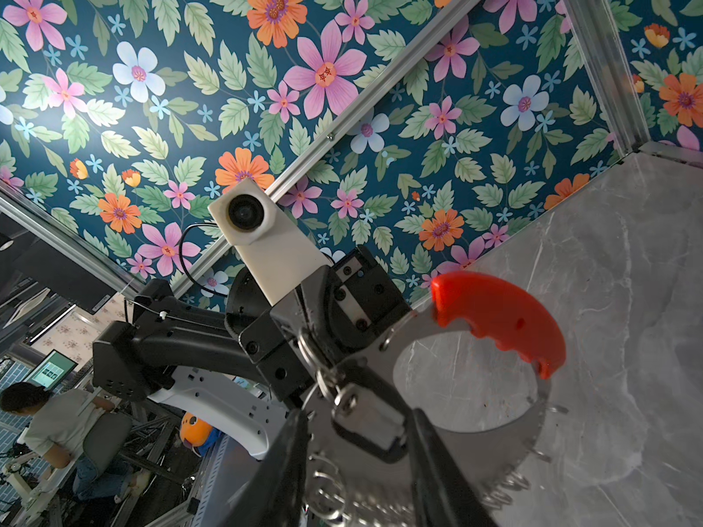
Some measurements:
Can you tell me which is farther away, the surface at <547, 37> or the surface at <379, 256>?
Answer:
The surface at <379, 256>.
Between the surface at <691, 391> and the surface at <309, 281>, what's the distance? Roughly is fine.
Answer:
Around 41 centimeters.
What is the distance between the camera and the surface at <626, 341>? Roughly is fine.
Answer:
Around 37 centimeters.
